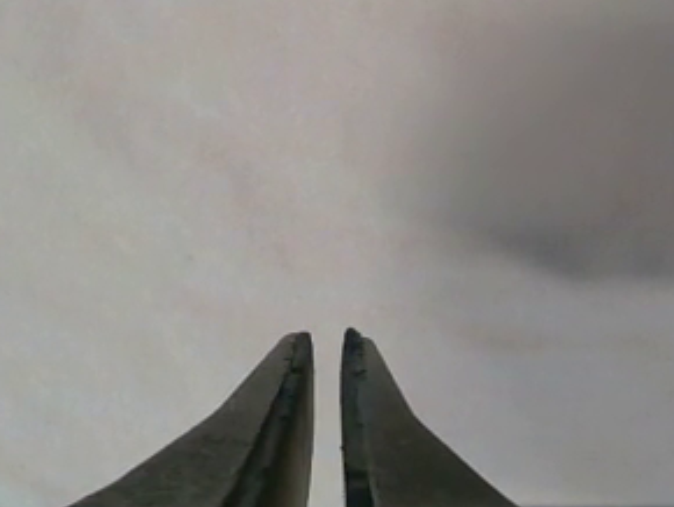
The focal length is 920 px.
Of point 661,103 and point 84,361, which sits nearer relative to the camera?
point 661,103

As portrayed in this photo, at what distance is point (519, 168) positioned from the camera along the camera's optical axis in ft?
0.569

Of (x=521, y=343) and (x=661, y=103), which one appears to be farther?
(x=521, y=343)

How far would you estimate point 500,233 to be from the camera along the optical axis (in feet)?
0.592

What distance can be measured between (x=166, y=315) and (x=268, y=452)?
101 mm

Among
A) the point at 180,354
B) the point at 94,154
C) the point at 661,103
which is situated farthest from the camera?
the point at 180,354

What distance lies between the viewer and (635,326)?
0.186m

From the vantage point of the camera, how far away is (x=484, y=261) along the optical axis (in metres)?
0.184

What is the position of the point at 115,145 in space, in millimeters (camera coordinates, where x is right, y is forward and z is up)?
(-44, 183, 21)

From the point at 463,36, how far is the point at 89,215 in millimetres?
85

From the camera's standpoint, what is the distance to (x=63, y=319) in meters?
0.204

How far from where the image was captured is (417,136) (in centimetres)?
17.3

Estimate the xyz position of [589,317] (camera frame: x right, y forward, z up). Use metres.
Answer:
(0.052, 0.186, -0.013)

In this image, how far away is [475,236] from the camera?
0.181 metres

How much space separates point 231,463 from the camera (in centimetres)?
9.4

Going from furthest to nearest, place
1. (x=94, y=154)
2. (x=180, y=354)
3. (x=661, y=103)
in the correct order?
1. (x=180, y=354)
2. (x=94, y=154)
3. (x=661, y=103)

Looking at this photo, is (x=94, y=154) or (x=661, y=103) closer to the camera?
(x=661, y=103)

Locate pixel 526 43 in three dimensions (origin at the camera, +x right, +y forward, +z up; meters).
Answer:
(0.034, 0.162, 0.038)

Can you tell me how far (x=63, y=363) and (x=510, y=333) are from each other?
0.101 metres

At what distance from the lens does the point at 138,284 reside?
7.77 inches

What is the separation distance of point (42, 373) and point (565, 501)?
12.4 cm

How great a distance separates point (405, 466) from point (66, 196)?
121 millimetres
